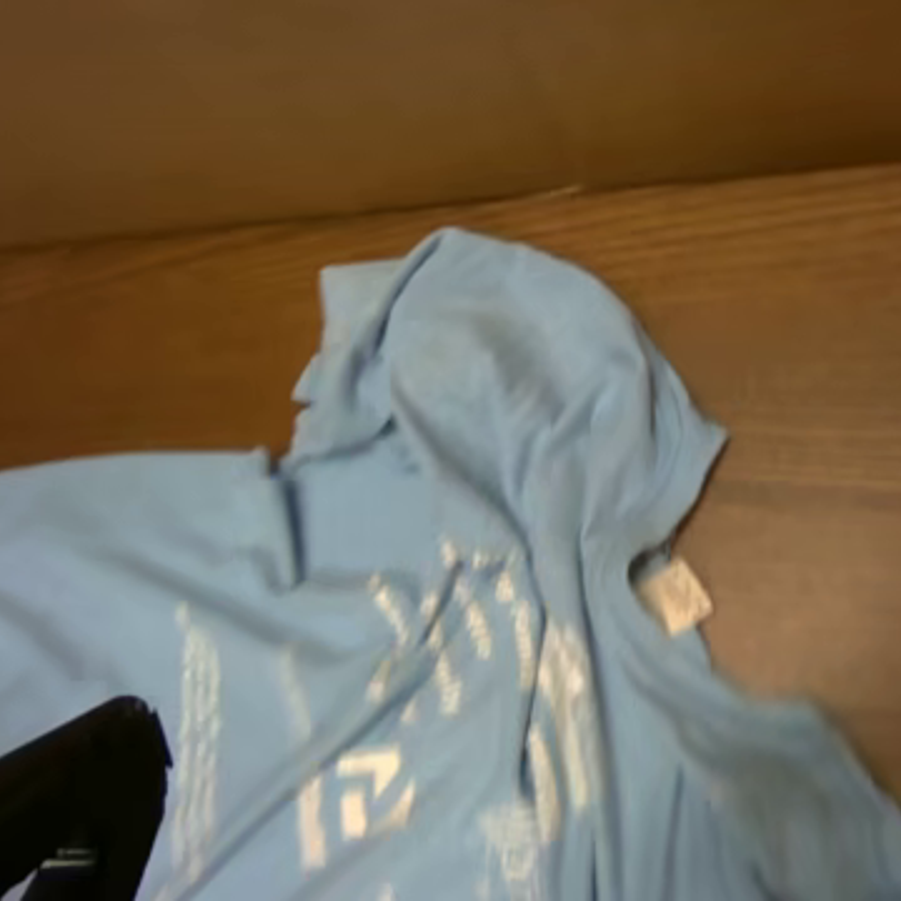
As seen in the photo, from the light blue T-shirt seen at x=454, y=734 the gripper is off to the right.
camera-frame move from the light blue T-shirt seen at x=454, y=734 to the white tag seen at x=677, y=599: 102 millimetres to the right, 65 millimetres up and 12 millimetres back
